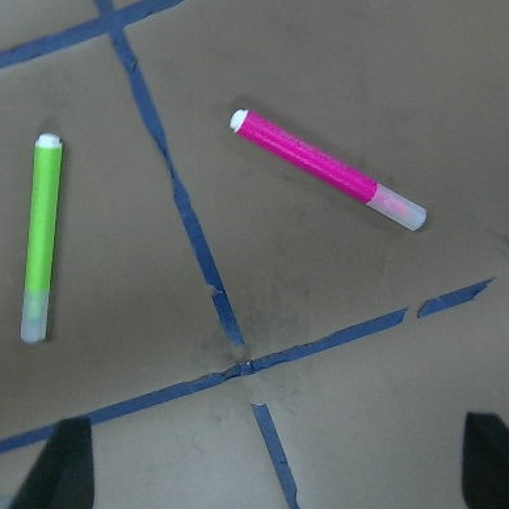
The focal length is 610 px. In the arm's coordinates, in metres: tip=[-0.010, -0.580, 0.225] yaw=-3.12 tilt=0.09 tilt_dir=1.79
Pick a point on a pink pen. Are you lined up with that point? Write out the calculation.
Pink pen: pixel (248, 125)
Spot straight below the gripper: (243, 238)
Offset right in the image ≈ 0.004 m
Offset up in the image ≈ 0.073 m
Image right, in the arm's axes = (cos(yaw), sin(yaw)) = (cos(-3.12), sin(-3.12)) = (-1.000, -0.022)
Image up, in the arm's axes = (-sin(yaw), cos(yaw)) = (0.022, -1.000)
Move = offset right × image right + offset up × image up = 0.004 × (-1.000, -0.022) + 0.073 × (0.022, -1.000) = (-0.002, -0.073) m
Goal = tip + move = (-0.010, -0.580) + (-0.002, -0.073) = (-0.012, -0.653) m
Length of the move = √((-0.002)² + (-0.073)²) = 0.073 m
Lined up (within 0.02 m)? 0.073 ≥ 0.02, so no
